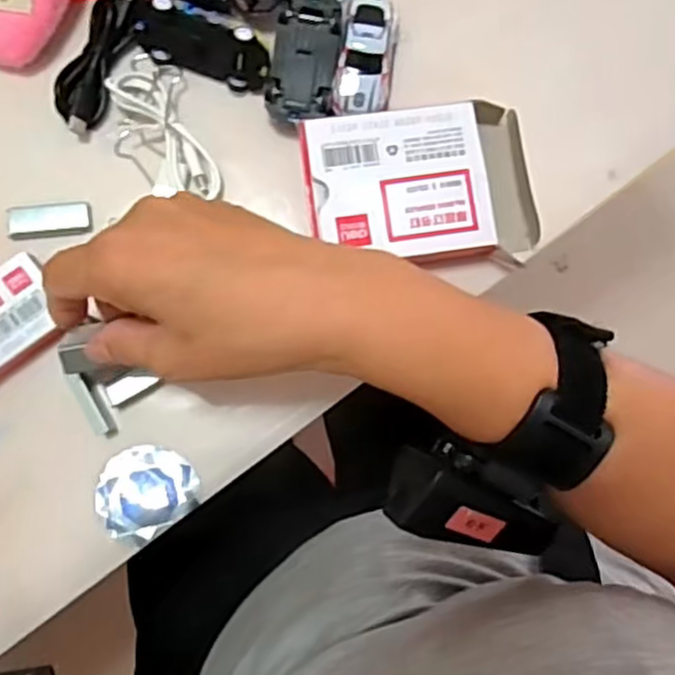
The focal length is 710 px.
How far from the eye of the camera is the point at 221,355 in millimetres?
246

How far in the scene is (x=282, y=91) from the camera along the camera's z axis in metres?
0.33

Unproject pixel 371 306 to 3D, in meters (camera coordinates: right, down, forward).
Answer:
(0.012, -0.011, 0.239)

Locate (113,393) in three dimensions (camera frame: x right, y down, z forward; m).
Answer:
(-0.103, 0.025, 0.334)

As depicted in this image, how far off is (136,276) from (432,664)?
17.6 centimetres

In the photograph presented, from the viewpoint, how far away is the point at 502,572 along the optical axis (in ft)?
1.29

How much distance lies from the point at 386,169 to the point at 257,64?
81mm

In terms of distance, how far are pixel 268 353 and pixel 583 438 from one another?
118 millimetres

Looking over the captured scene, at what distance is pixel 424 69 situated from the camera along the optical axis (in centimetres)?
36.8

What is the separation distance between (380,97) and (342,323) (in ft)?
0.50

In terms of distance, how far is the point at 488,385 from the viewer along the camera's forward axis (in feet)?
0.82

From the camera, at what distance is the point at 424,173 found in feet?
1.07

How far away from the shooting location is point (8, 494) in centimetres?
32.7

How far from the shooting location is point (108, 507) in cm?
32.9

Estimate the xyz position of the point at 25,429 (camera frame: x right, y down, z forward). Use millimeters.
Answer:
(-140, 41, 328)

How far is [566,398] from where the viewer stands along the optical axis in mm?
253
